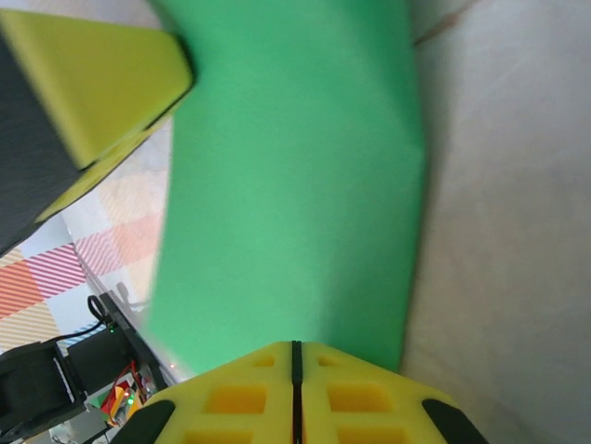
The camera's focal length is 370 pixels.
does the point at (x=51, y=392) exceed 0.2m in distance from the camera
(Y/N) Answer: Y
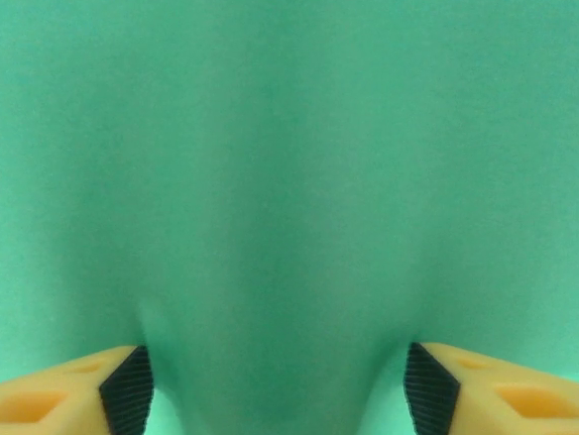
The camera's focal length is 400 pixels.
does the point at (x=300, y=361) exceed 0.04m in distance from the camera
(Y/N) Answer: Y
